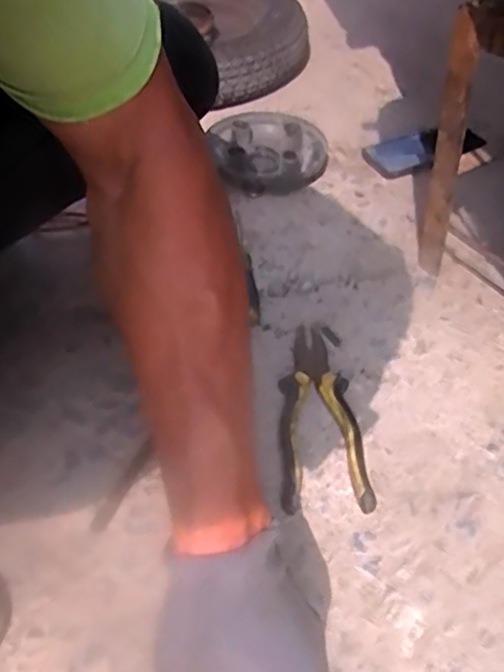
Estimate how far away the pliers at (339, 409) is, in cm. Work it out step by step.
Edge pixels: (294, 340), (300, 503)
Actual size parallel to the image plane ≈ 14.6 cm
Apparent size = sqrt((300 - 294)^2 + (503 - 340)^2) = 163 px
Focal length ≈ 630 px
Depth = focal length * actual size / apparent size = 630 * 14.6 / 163 = 56.4 cm
